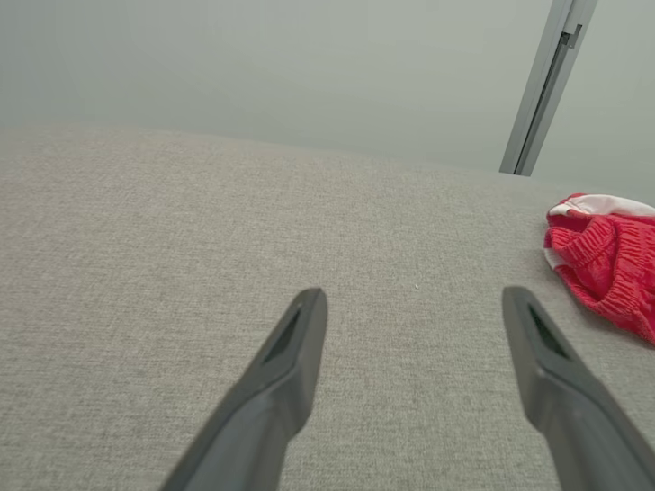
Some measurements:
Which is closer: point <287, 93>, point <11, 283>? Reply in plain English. Measured from the camera, the closer of point <287, 93> and point <11, 283> is point <11, 283>.
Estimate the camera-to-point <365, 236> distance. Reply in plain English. The camera is separated from point <365, 236> by 31.8 centimetres.
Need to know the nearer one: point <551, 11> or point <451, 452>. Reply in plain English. Out of point <551, 11> and point <451, 452>, closest to the camera is point <451, 452>.
